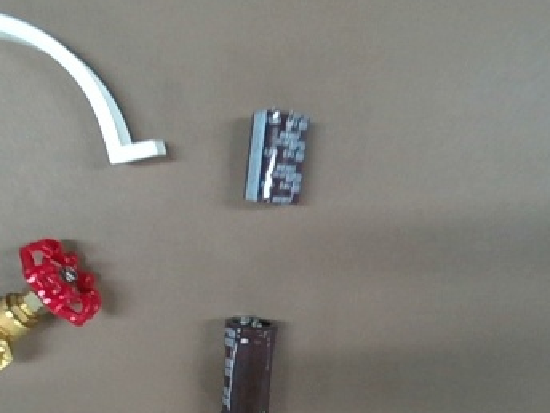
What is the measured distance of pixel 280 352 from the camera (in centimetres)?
35.5

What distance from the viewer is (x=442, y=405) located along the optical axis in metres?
0.363

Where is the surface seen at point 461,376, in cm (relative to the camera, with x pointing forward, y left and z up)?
(36.4, -11.0, -10.1)

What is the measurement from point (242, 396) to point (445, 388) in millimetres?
125

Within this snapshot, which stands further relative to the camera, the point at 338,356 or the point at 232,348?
the point at 338,356

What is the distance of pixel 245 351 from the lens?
0.323 metres

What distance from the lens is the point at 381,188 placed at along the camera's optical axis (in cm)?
35.7

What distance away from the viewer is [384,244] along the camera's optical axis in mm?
358

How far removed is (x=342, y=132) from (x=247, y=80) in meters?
0.060

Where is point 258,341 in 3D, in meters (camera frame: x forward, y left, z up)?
(0.325, 0.009, -0.072)

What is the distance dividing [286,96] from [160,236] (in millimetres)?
104

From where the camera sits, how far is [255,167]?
1.069ft

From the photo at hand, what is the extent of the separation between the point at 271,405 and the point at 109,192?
6.08 inches

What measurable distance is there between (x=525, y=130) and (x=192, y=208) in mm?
191

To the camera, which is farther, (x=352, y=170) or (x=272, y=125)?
(x=352, y=170)

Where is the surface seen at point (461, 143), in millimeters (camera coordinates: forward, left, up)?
(360, -104, 34)

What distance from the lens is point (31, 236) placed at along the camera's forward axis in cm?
34.2

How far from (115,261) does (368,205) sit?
0.147 metres

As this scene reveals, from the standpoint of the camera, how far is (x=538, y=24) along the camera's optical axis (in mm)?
362

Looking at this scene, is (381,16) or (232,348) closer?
(232,348)

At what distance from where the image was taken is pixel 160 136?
1.138 feet
